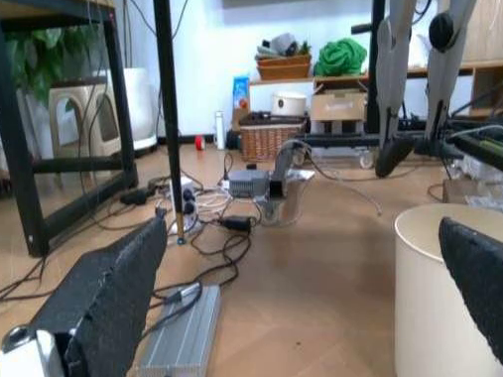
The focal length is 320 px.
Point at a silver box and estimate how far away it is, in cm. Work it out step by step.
Pixel: (178, 350)
Endpoints: (152, 333), (211, 346)
Size in pixels = √((211 - 152)² + (346 - 333)²) = 60 px
Physical size ≈ 14.1 cm
Distance from the camera = focal length × physical size / size in pixels = 320 × 14.1 / 60 = 75.2 cm
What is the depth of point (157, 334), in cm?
73.4
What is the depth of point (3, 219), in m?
1.565
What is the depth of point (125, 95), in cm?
176.5
